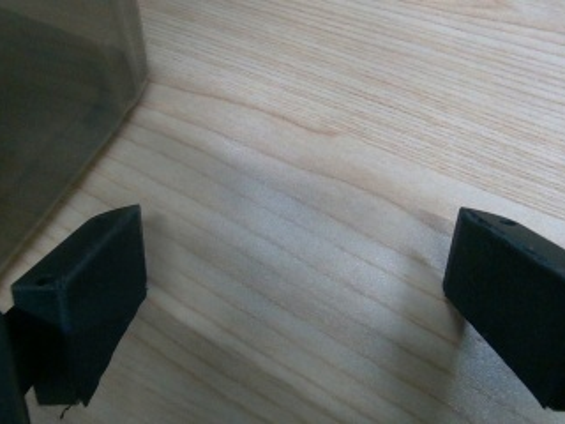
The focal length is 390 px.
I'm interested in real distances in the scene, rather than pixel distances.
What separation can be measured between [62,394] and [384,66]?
0.137 m

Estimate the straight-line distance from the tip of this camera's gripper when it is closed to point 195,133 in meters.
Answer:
0.045

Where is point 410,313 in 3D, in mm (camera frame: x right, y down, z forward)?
(32, 26, 100)

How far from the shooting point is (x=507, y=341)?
0.243 feet

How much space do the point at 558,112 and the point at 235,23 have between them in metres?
0.119

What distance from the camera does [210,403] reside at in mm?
87

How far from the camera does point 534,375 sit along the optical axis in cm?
6.9

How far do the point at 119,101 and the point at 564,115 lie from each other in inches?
5.68

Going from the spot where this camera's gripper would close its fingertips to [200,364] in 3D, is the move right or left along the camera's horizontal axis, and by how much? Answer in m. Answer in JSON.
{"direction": "left", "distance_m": 0.021}

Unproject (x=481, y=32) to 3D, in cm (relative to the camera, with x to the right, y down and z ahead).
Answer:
(7.7, -6.9, 15.3)

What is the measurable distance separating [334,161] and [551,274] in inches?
2.65

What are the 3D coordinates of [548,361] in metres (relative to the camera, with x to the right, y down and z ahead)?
(0.044, 0.025, 0.066)

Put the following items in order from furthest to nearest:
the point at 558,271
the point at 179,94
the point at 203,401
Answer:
the point at 179,94
the point at 203,401
the point at 558,271

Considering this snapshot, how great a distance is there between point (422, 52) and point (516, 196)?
0.064 meters

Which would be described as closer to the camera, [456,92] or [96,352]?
[96,352]

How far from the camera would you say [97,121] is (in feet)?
0.352

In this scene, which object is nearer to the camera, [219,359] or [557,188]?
[219,359]

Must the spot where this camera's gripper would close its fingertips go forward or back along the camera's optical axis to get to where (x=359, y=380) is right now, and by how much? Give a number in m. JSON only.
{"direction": "back", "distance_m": 0.021}

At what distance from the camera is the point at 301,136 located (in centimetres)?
12.5

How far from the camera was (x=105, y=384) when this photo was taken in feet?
0.287

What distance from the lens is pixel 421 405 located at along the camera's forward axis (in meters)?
0.090

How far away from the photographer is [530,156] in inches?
4.94

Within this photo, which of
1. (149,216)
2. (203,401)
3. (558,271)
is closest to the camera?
(558,271)

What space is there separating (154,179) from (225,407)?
66 millimetres

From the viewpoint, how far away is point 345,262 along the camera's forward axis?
10.5 centimetres

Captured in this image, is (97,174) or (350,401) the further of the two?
(97,174)

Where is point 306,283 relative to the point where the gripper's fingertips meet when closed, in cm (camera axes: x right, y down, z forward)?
(0.5, 1.2, -1.1)
